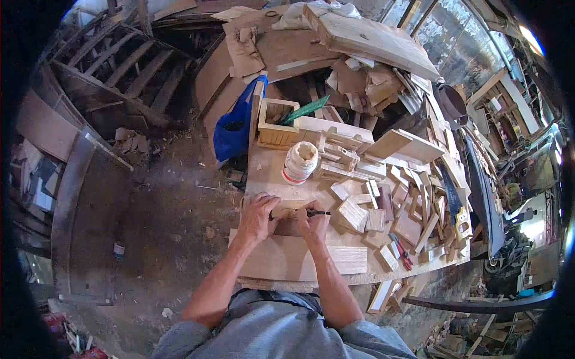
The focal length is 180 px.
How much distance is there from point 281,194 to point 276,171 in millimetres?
69

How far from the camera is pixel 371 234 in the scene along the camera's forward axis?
53.6 centimetres

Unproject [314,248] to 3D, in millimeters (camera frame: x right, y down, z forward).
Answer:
(54, 153, 423)

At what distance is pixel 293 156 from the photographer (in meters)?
0.433

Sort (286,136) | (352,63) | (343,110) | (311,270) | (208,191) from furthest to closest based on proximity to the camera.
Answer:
(208,191) > (343,110) > (352,63) > (286,136) > (311,270)

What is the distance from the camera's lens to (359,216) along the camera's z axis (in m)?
0.517

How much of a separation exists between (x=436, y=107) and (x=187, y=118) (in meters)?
2.062

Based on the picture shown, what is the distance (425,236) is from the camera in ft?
1.769

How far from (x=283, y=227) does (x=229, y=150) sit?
0.406 metres

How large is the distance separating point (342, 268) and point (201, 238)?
45.24 inches

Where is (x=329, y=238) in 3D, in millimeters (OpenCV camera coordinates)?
(110, 153, 511)

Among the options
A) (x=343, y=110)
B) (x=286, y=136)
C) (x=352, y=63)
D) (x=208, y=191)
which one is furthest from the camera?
(x=208, y=191)

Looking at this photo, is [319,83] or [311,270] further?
[319,83]

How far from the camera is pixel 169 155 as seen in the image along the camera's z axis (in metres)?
1.324

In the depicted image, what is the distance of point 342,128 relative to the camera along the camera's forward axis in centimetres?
53.5

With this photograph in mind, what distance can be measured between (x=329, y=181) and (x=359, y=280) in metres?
0.330

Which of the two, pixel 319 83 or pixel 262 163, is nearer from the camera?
pixel 262 163

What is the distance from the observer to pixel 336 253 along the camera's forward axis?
483mm

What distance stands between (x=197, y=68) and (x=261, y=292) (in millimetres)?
2062

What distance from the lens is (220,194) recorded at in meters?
1.391

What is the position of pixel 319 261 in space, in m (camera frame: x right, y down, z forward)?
(0.064, 0.183, 0.410)

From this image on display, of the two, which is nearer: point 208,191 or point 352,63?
point 352,63

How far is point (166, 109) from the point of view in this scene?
54.20 inches
